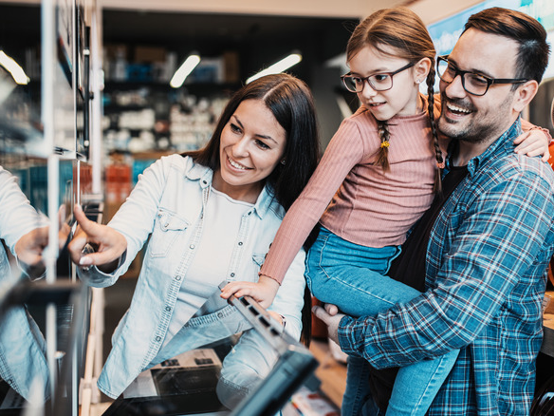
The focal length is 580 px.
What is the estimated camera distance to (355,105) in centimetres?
522

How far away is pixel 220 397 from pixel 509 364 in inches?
28.8

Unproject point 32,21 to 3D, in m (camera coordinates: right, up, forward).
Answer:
(-0.31, 0.24, 0.75)

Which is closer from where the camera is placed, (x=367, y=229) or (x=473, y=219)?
(x=473, y=219)

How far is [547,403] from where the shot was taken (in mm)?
1583

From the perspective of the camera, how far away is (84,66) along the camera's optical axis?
6.86 ft

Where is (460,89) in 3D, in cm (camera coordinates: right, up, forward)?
(47, 30, 145)

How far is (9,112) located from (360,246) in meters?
1.14

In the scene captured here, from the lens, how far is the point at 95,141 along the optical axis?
342cm

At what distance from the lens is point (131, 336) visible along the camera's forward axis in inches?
64.3

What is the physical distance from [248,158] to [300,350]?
866 millimetres

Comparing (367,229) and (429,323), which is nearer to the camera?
(429,323)

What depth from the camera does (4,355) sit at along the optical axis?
2.14ft

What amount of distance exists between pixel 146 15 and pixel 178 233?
5.80m

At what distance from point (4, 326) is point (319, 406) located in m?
3.05

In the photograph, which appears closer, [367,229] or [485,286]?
[485,286]

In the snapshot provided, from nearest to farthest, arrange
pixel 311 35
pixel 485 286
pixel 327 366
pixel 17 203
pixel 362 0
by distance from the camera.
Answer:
pixel 17 203 → pixel 485 286 → pixel 327 366 → pixel 362 0 → pixel 311 35

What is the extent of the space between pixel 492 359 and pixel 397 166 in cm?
56

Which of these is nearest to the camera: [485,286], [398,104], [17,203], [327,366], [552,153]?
[17,203]

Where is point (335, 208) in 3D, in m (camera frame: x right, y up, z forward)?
(0.18, 0.00, 1.73)

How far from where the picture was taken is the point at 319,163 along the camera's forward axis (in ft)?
5.19

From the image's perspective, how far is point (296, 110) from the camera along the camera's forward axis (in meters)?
1.59

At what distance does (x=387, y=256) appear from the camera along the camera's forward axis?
1654 millimetres
